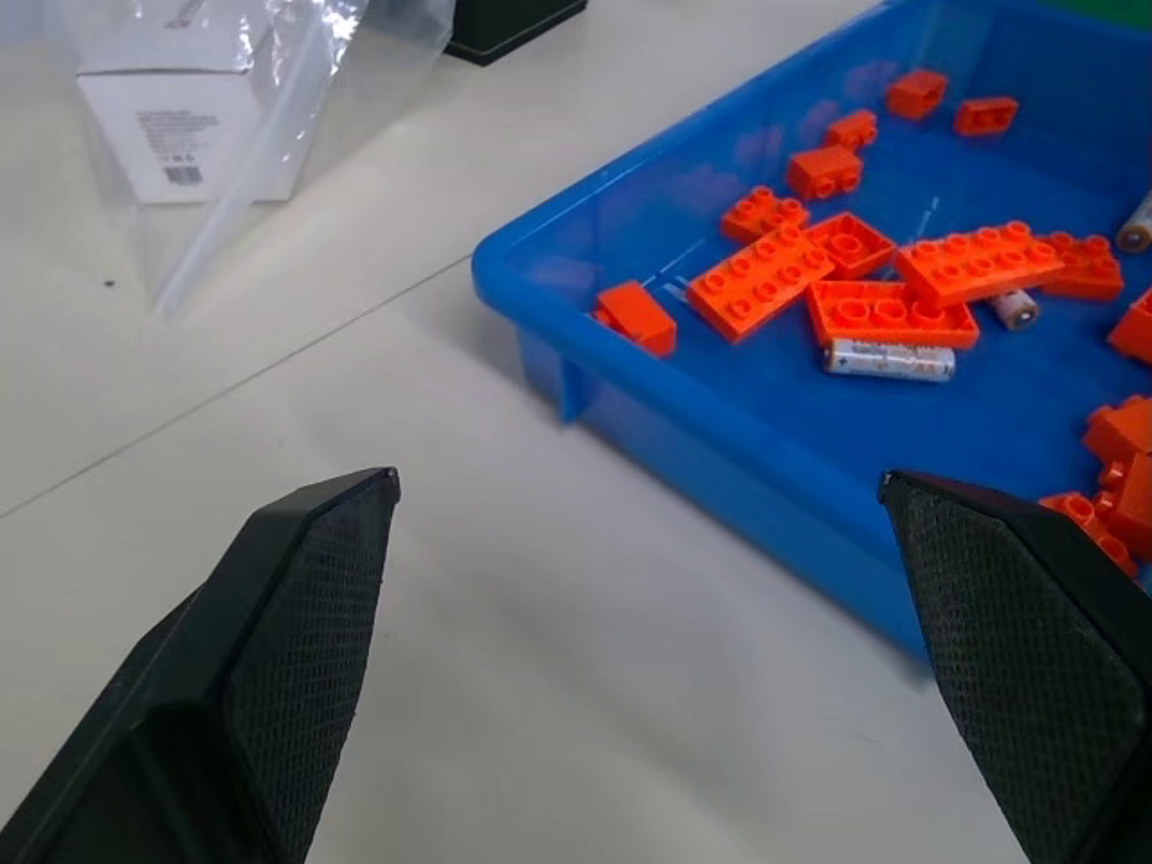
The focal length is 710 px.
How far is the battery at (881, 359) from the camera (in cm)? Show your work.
True size ≈ 4.7 cm
Edge pixels: (824, 355), (954, 366)
Size in pixels = √((954 - 824)² + (366 - 355)²) = 130 px
Depth = focal length × true size / size in pixels = 710 × 4.7 / 130 = 25.7 cm
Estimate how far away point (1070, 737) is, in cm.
6.2
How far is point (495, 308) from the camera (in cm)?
21.9
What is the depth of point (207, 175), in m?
0.319
